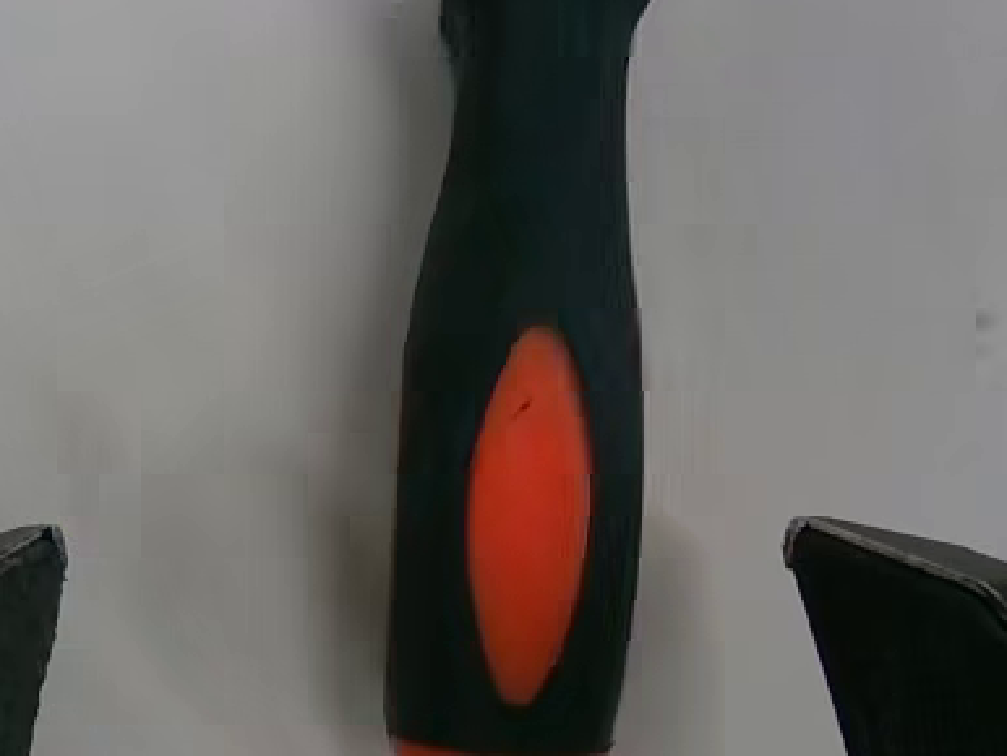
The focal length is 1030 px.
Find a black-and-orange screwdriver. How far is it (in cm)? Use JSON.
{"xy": [520, 387], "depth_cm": 10.2}
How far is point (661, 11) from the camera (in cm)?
11.5
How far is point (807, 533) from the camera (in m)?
0.10
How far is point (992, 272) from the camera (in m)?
0.12
